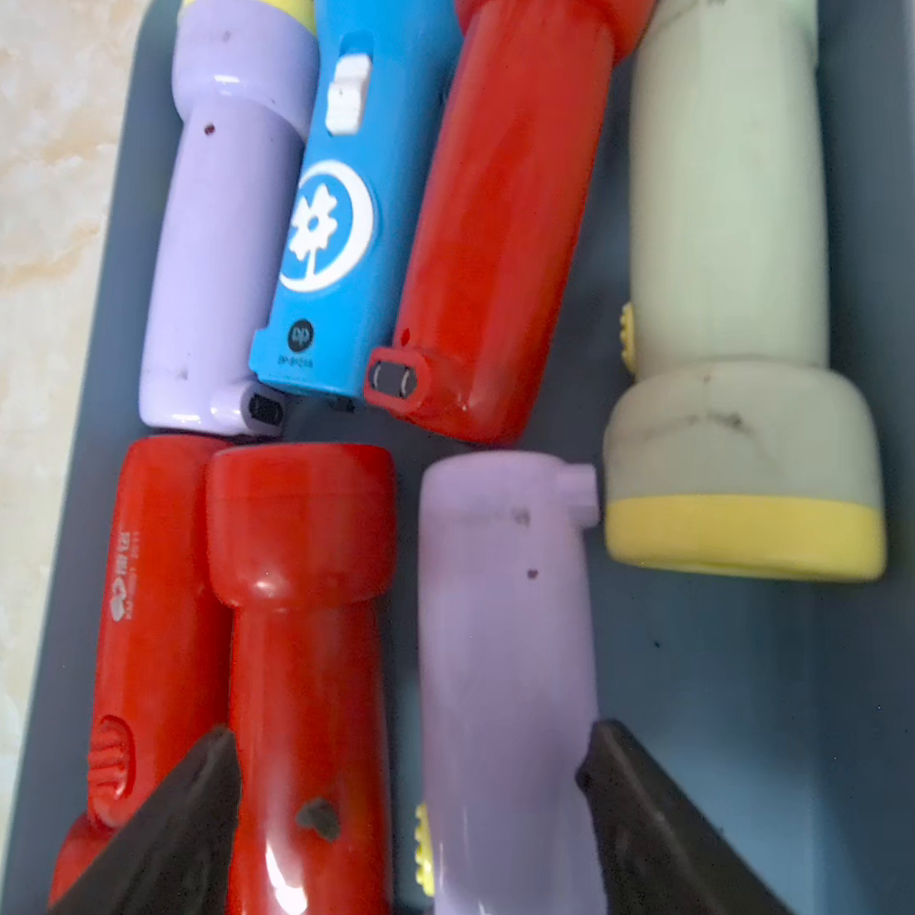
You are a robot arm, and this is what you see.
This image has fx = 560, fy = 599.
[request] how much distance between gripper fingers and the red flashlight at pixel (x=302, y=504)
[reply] Right now, the red flashlight at pixel (x=302, y=504) is 54 mm from the gripper tips.
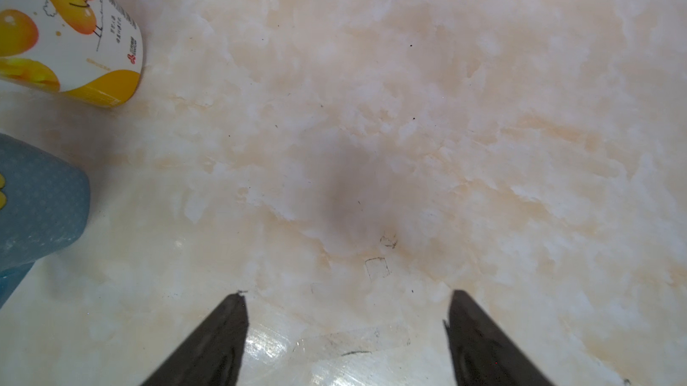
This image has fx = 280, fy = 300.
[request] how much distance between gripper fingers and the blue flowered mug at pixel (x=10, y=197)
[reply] Right now, the blue flowered mug at pixel (x=10, y=197) is 154 mm from the gripper tips.
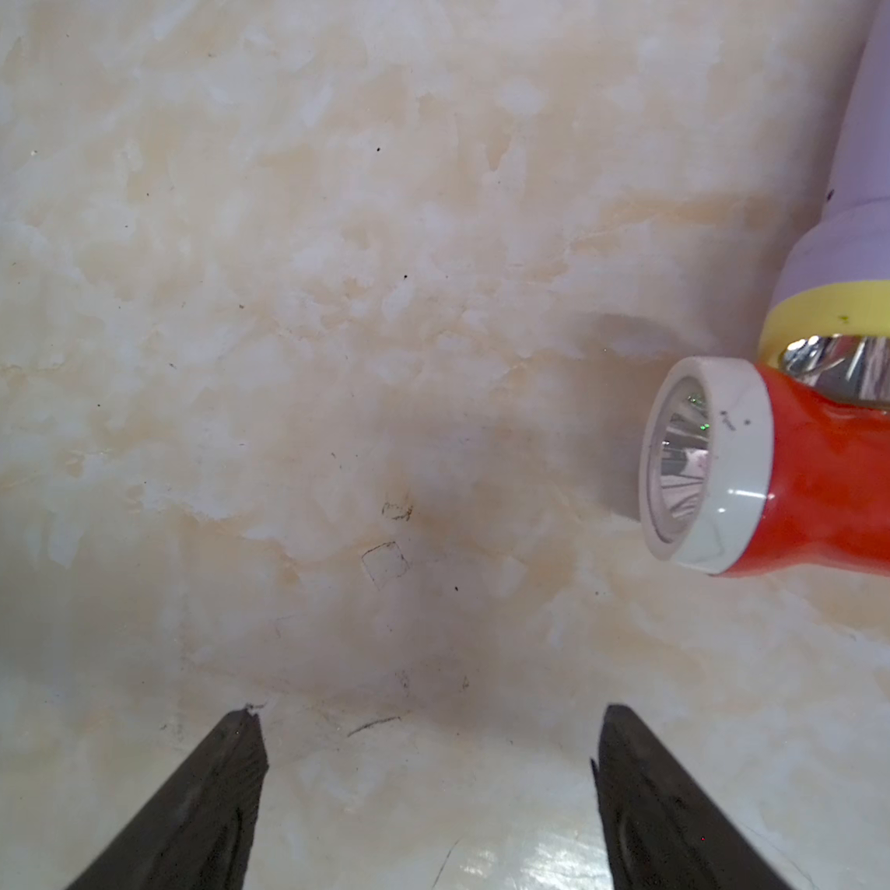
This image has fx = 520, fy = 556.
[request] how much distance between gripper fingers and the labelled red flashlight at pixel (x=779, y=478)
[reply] Right now, the labelled red flashlight at pixel (x=779, y=478) is 84 mm from the gripper tips.
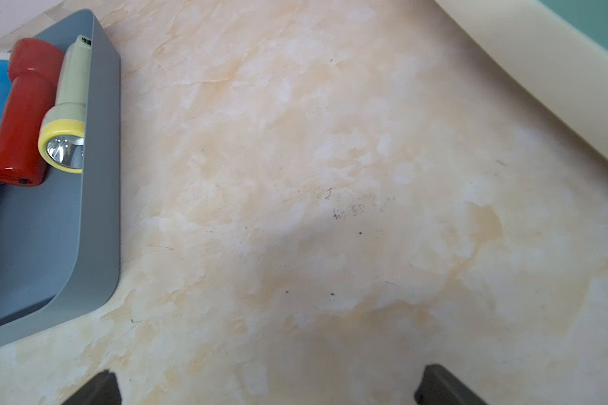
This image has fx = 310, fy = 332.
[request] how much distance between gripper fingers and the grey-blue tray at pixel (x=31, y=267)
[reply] Right now, the grey-blue tray at pixel (x=31, y=267) is 242 mm from the gripper tips.
